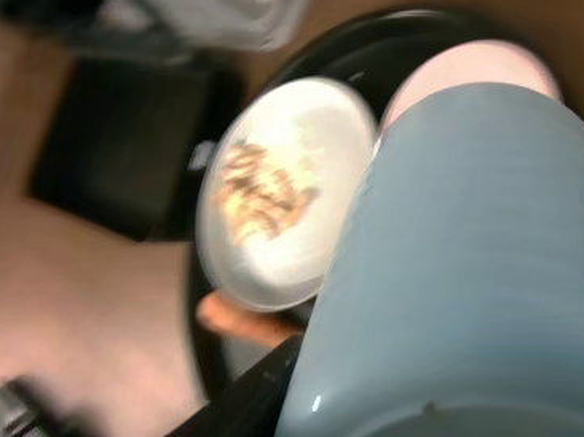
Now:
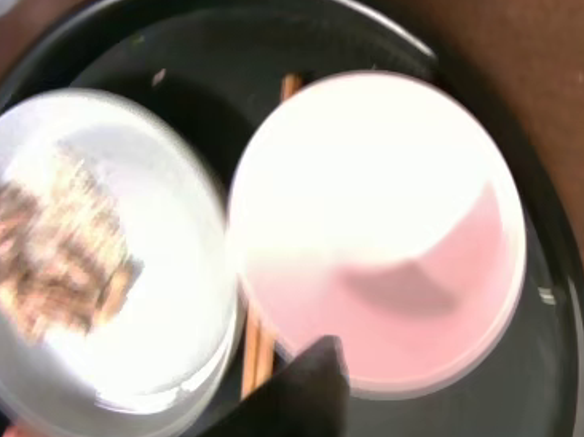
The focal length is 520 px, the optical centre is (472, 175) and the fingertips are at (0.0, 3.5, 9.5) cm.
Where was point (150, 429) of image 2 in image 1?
[294, 297]
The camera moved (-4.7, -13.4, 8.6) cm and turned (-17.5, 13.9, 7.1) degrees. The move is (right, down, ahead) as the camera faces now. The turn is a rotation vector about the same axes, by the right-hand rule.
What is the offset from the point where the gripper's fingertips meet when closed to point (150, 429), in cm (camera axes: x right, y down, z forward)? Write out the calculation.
In image 1: (294, 297)
Lens distortion: small
Corrected for the turn = (294, 297) rotated by (17.5, -13.9, -7.1) degrees = (154, 171)
Shift in y = 171 - 429 = -258 px
Pixels from centre = 171 - 175 = -4 px
Depth = (focal length * move down - pixels from centre * move ahead) / shift = (520 * (-13.4) - (-4) * 8.6) / (-258) = (-6968 - (-34.4)) / (-258) = -6933.6 / (-258) = 26.9 cm
Right of the camera ~ -16.9 cm
Down from the camera ~ 13.3 cm
Offset = (right, down, depth) - fingertips = (-16.9, 13.3, 26.9) - (0.0, 3.5, 9.5) = (-16.9, 9.8, 17.4) cm
Is that point where the fingertips would close? no
